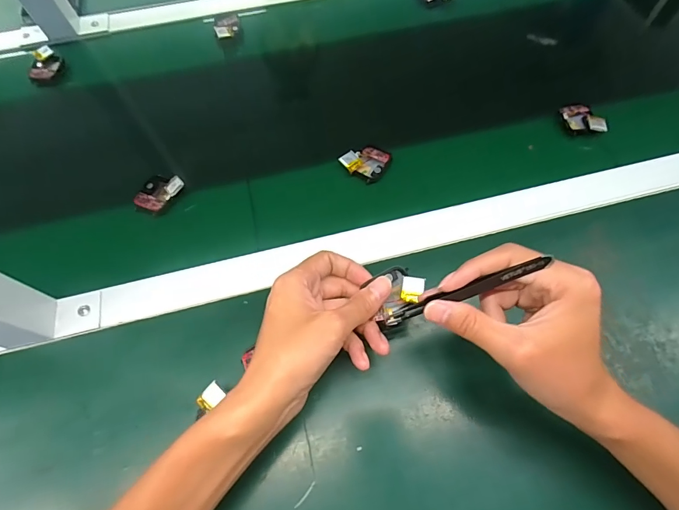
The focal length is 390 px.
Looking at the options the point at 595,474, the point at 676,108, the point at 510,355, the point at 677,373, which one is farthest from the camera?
the point at 676,108

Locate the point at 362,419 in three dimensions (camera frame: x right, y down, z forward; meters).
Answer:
(0.020, 0.139, 0.332)

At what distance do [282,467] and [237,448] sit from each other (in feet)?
0.277

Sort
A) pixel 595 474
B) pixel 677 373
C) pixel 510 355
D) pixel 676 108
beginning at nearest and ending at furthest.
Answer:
pixel 510 355 → pixel 595 474 → pixel 677 373 → pixel 676 108

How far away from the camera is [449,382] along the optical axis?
0.345 metres

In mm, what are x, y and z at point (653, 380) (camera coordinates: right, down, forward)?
(275, 110, 333)

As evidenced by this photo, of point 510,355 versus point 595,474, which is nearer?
point 510,355

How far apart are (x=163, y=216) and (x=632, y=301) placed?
1.584 ft

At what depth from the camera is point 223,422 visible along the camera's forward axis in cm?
24.5

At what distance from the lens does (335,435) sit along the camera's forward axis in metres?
0.328

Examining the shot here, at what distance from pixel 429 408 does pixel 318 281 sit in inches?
5.67

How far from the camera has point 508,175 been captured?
1.708 feet

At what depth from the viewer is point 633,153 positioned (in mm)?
433

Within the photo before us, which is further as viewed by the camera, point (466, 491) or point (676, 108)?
point (676, 108)

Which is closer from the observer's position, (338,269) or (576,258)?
(338,269)

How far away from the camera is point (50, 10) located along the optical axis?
52.7 centimetres

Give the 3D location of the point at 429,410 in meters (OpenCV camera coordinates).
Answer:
(0.076, 0.132, 0.331)

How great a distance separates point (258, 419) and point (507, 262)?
0.186 meters

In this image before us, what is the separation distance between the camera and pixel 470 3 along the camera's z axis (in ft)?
1.880

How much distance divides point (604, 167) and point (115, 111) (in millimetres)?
709

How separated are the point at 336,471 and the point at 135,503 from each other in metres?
0.144

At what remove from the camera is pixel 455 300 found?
264 millimetres

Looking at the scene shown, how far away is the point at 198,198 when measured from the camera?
1.481 feet
